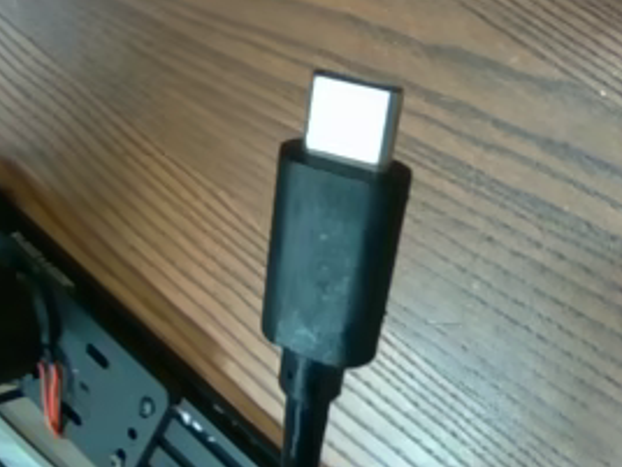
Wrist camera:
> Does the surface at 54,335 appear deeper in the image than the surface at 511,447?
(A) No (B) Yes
B
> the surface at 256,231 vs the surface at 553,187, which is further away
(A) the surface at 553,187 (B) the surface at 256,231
B
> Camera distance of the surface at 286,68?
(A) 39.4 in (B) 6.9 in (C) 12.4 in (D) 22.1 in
C
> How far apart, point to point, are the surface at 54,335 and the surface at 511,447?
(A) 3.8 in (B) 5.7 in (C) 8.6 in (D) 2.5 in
C
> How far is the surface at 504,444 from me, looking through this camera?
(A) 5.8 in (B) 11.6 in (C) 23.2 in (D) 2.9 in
B
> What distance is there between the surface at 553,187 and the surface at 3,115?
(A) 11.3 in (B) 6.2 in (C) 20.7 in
A
